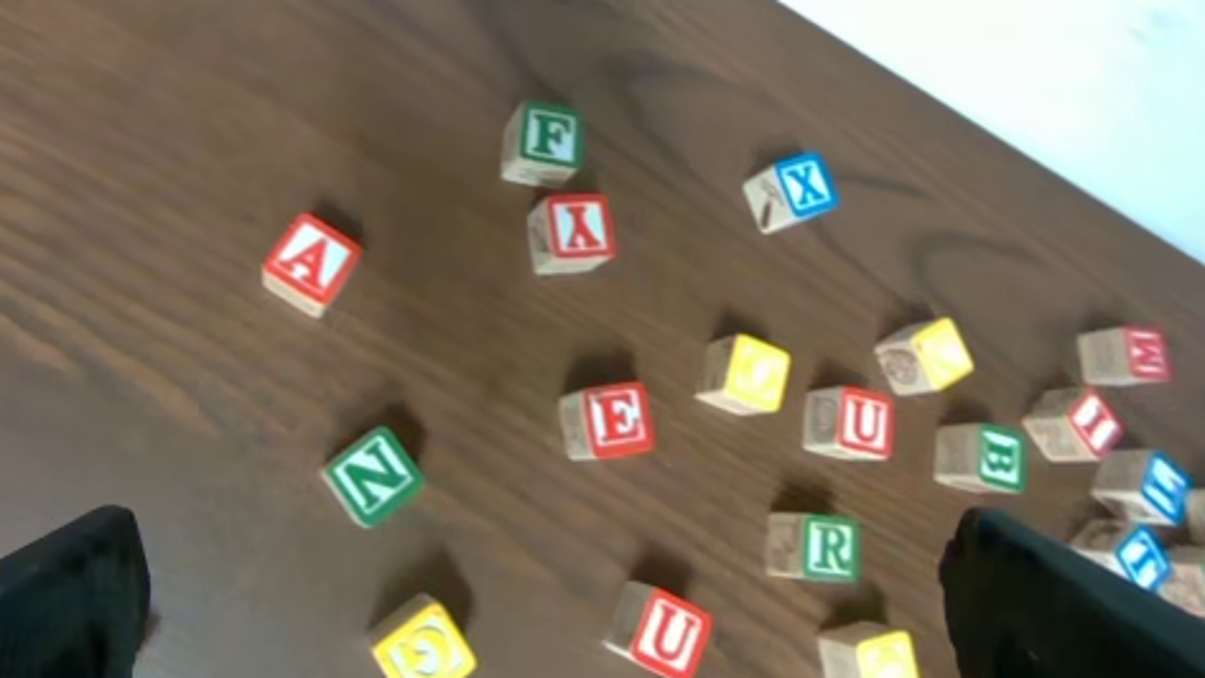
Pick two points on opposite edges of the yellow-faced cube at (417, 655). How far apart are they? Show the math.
Actual span ≈ 3.2 cm
Opposite edges: (385, 677), (457, 629)
Span in pixels = √((457 - 385)² + (677 - 629)²) = 87 px
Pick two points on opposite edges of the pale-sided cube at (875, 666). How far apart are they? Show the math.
Actual span ≈ 4.2 cm
Opposite edges: (827, 676), (917, 658)
Span in pixels = √((917 - 827)² + (676 - 658)²) = 92 px
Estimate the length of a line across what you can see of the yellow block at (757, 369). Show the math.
Actual span ≈ 3.0 cm
Opposite edges: (749, 407), (764, 345)
Span in pixels = √((764 - 749)² + (407 - 345)²) = 64 px
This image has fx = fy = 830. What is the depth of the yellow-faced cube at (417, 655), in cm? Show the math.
Distance from the camera = focal length × actual span / span in pixels = 830 × 3.2 / 87 = 30.5 cm
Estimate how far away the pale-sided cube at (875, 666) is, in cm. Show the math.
Distance from the camera = focal length × actual span / span in pixels = 830 × 4.2 / 92 = 37.9 cm
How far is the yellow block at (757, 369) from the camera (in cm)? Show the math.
Distance from the camera = focal length × actual span / span in pixels = 830 × 3.0 / 64 = 38.9 cm
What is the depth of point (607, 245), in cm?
38.4
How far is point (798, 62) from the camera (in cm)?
48.6
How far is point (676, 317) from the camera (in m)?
0.420
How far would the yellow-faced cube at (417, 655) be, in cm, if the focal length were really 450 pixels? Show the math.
Distance from the camera = focal length × actual span / span in pixels = 450 × 3.2 / 87 = 16.6 cm
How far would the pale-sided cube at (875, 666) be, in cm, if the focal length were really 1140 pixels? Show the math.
Distance from the camera = focal length × actual span / span in pixels = 1140 × 4.2 / 92 = 52.0 cm
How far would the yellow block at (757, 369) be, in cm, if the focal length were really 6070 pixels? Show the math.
Distance from the camera = focal length × actual span / span in pixels = 6070 × 3.0 / 64 = 284.5 cm
